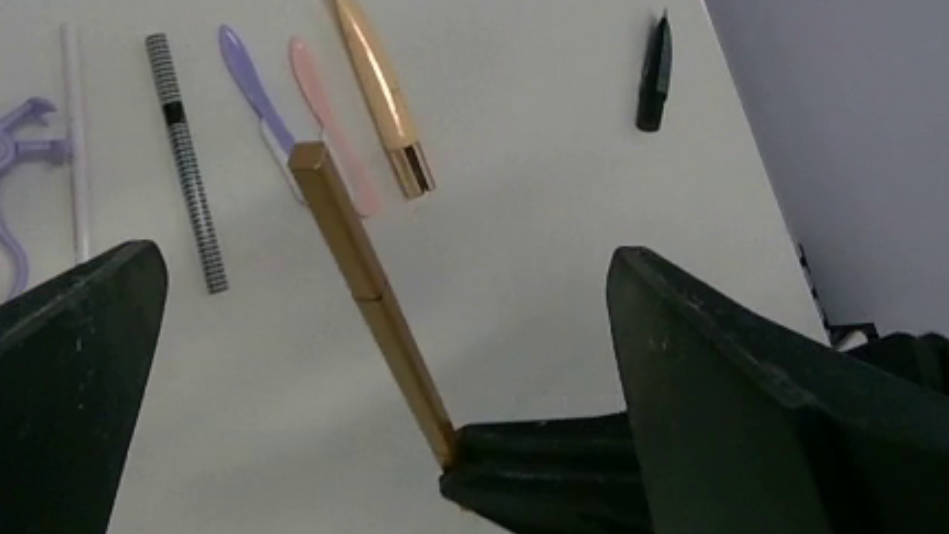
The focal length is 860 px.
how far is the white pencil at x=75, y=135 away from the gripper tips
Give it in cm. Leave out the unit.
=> 28.1
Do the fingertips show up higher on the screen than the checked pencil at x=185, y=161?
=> no
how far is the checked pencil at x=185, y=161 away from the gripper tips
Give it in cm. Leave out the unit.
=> 28.3
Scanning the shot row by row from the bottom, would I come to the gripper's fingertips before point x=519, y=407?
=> no
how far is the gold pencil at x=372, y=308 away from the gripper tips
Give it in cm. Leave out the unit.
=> 2.6
